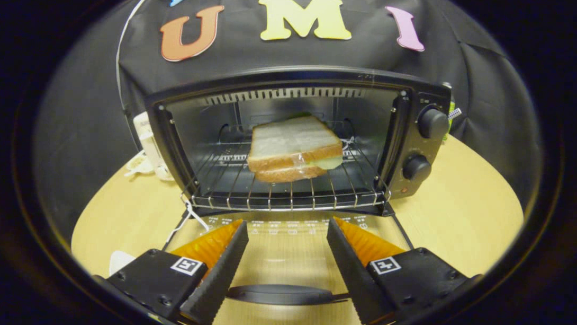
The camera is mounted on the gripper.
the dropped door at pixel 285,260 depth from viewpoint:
15.6 cm.
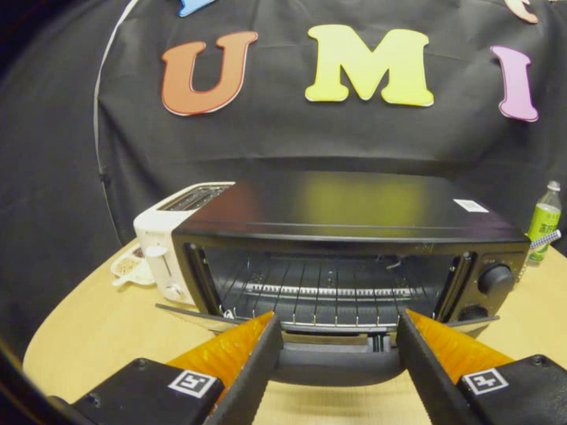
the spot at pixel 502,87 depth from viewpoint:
43.9 cm.
